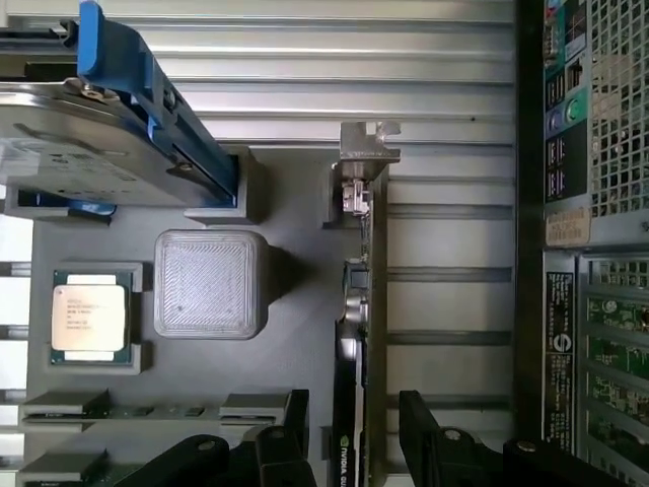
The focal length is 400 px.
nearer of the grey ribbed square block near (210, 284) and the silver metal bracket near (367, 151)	The grey ribbed square block
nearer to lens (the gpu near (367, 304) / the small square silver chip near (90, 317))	The gpu
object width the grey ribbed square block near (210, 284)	3.0 centimeters
